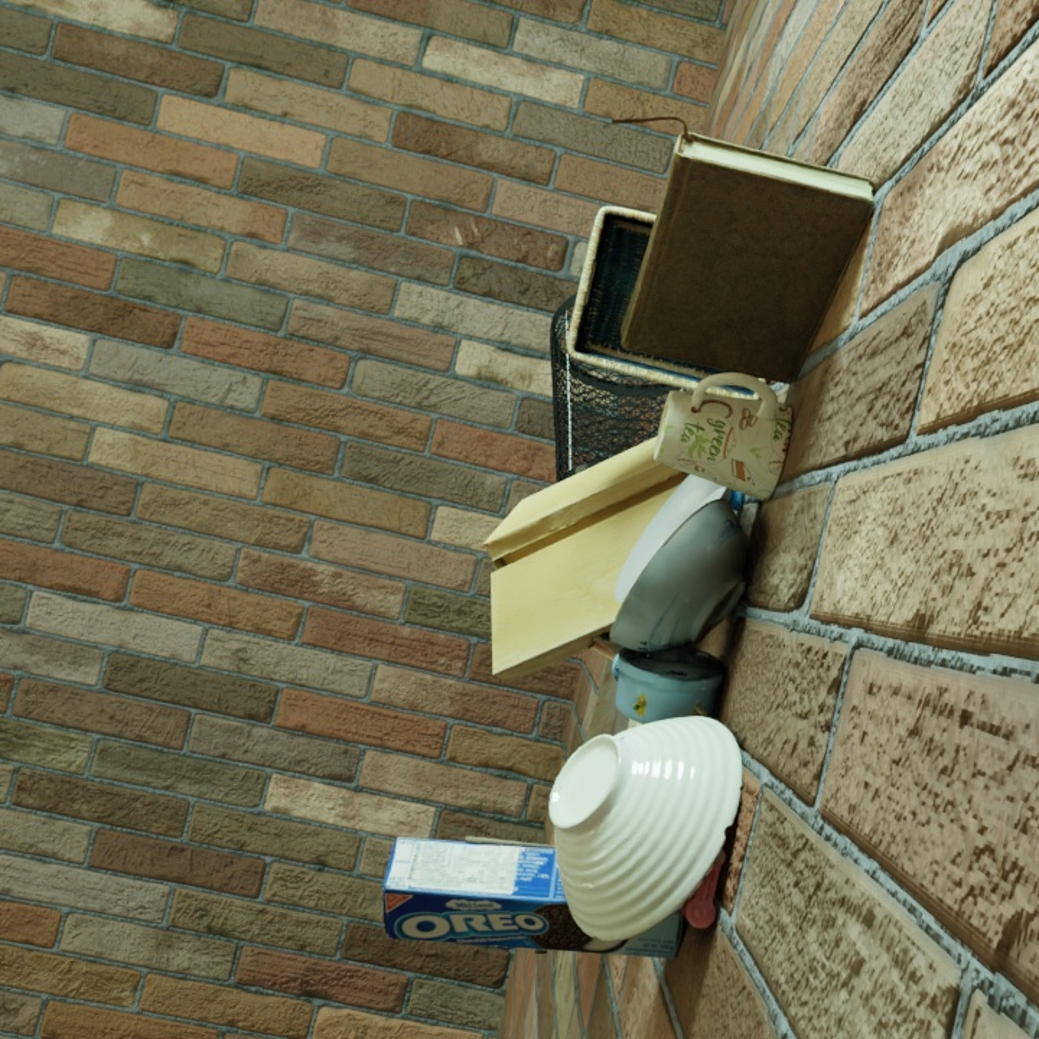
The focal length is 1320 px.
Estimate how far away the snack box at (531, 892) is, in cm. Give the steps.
Endpoints: (383, 901), (682, 918)
Actual span ≈ 22.9 cm
Span in the image = sqrt((682 - 383)^2 + (918 - 901)^2) = 299 px
Distance from the camera = focal length * actual span / span in the image = 1320 * 22.9 / 299 = 101.1 cm
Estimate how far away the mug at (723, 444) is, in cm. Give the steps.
Endpoints: (664, 404), (787, 448)
Actual span ≈ 10.4 cm
Span in the image = sqrt((787 - 664)^2 + (448 - 404)^2) = 131 px
Distance from the camera = focal length * actual span / span in the image = 1320 * 10.4 / 131 = 104.8 cm
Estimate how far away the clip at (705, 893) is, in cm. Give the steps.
Endpoints: (724, 857), (683, 916)
Actual span ≈ 4.9 cm
Span in the image = sqrt((724 - 683)^2 + (916 - 857)^2) = 72 px
Distance from the camera = focal length * actual span / span in the image = 1320 * 4.9 / 72 = 89.8 cm
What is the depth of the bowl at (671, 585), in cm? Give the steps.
Endpoints: (732, 510), (610, 640)
Actual span ≈ 14.4 cm
Span in the image = sqrt((732 - 610)^2 + (640 - 510)^2) = 178 px
Distance from the camera = focal length * actual span / span in the image = 1320 * 14.4 / 178 = 106.8 cm
